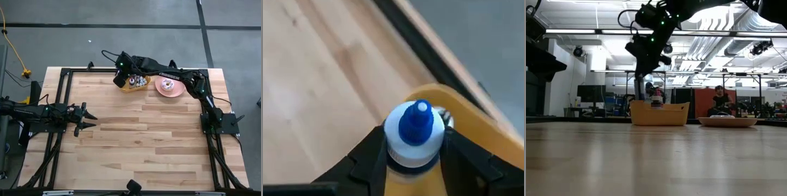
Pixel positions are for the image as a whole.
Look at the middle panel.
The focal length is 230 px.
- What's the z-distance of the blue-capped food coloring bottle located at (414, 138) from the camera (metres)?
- From the look of it, the blue-capped food coloring bottle located at (414, 138) is 0.092 meters from the camera.
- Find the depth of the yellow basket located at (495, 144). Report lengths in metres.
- The distance between the camera and the yellow basket located at (495, 144) comes out to 0.227 meters.
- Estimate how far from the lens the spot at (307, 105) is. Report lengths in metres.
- The spot at (307, 105) lies at roughly 0.281 meters from the camera.
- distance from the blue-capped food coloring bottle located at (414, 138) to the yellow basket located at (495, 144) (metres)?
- The segment joining the blue-capped food coloring bottle located at (414, 138) and the yellow basket located at (495, 144) has a length of 0.166 meters.
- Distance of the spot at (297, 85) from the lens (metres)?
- The camera sees the spot at (297, 85) at a depth of 0.288 meters.
